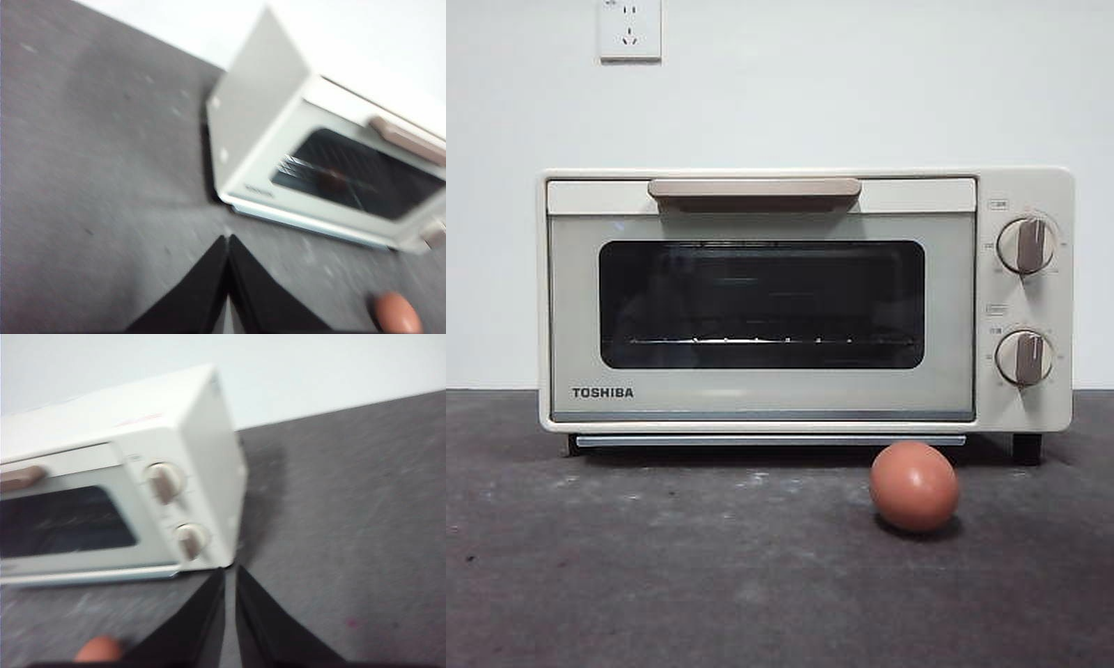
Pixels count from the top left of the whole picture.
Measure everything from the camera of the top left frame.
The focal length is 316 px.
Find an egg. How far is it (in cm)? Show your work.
Position in the image: (397, 315)
Endpoints: (375, 313), (416, 313)
Size in the image = 416 - 375 = 41 px
Physical size ≈ 4.8 cm
Distance = focal length * physical size / size in the image = 316 * 4.8 / 41 = 37.0 cm
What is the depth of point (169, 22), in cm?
67.1
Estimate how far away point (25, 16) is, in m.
0.491
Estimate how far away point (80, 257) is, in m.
0.266
